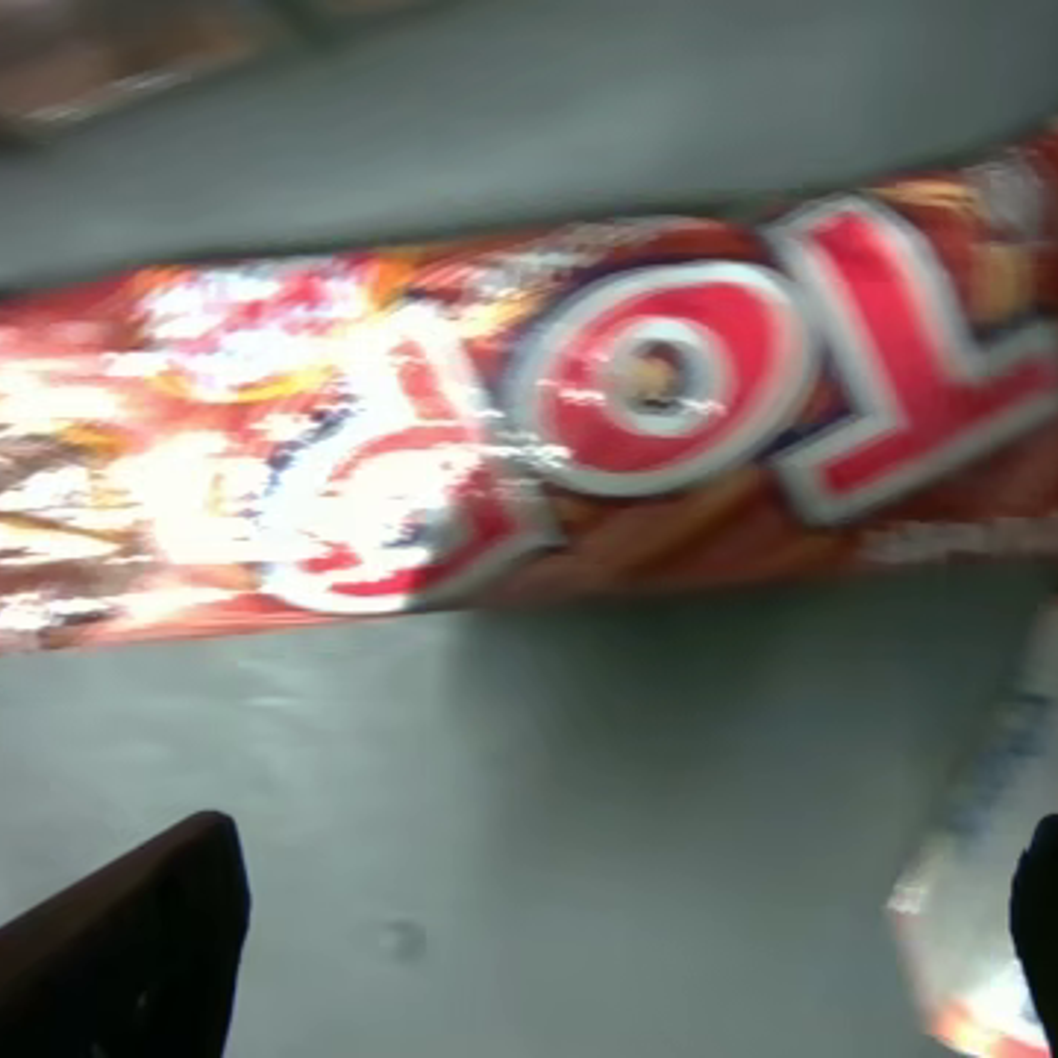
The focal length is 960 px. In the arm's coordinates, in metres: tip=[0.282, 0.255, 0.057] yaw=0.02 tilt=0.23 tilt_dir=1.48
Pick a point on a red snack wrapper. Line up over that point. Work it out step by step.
Red snack wrapper: at (650, 401)
Where the gripper would land: (606, 713)
Gap right in the image ≈ 0.005 m
Gap up in the image ≈ 0.045 m
Image right, in the arm's axes = (cos(yaw), sin(yaw)) = (cos(0.02), sin(0.02)) = (1.000, 0.020)
Image up, in the arm's axes = (-sin(yaw), cos(yaw)) = (-0.020, 1.000)
Move = gap right · image right + gap up · image up = 0.005 · (1.000, 0.020) + 0.045 · (-0.020, 1.000) = (0.004, 0.045) m
Target = tip + move = (0.282, 0.255) + (0.004, 0.045) = (0.286, 0.300) m
Distance to move = √(0.004² + 0.045²) = 0.045 m
Lined up before moving (within 0.02 m)? 0.045 ≥ 0.02, so no
